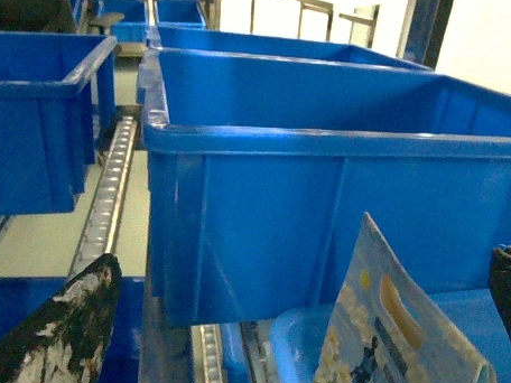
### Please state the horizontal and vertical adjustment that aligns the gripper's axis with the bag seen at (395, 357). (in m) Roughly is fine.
Right: 0.06m, down: 0.14m.

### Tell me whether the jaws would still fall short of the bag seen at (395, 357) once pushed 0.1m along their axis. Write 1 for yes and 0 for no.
0

